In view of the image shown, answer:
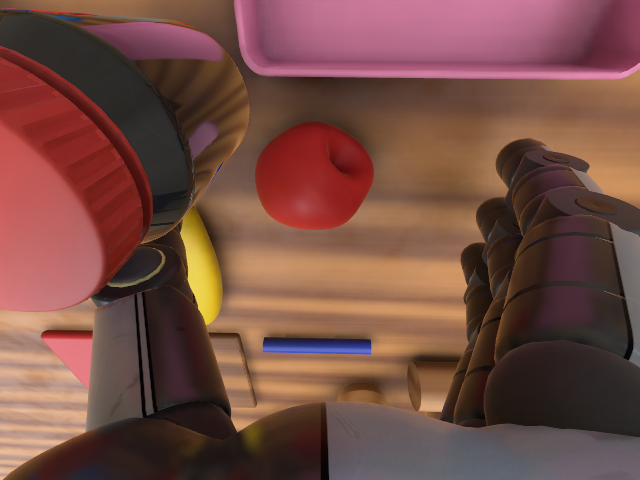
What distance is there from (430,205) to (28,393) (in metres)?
0.504

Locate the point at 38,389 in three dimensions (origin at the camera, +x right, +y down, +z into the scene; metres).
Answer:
(-0.337, 0.179, 0.346)

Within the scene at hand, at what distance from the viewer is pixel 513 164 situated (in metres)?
0.124

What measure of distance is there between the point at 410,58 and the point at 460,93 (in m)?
0.034

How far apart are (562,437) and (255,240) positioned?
0.192 metres

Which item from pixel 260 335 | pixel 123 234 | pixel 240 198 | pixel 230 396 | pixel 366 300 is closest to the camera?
pixel 123 234

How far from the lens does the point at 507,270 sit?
109 mm

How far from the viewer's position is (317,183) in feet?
0.415

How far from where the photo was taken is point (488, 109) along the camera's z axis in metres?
0.155

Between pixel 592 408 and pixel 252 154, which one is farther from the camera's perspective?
pixel 252 154

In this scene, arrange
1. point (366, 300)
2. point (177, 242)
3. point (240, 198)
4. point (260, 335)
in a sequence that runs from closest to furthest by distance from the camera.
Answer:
1. point (177, 242)
2. point (240, 198)
3. point (366, 300)
4. point (260, 335)

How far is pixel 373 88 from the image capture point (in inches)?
5.93

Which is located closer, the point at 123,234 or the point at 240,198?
the point at 123,234

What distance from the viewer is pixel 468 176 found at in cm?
17.8

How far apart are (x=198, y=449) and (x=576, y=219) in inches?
3.72

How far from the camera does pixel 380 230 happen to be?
0.203 meters

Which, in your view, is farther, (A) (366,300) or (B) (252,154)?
(A) (366,300)

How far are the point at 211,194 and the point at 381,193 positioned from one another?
110 millimetres

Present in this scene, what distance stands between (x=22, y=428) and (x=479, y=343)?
623 millimetres

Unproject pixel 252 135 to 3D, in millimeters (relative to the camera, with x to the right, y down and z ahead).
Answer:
(-39, -60, 166)

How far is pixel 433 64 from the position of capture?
134 mm

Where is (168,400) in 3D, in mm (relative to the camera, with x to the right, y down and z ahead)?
(-33, 35, 63)

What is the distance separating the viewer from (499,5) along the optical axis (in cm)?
12.8
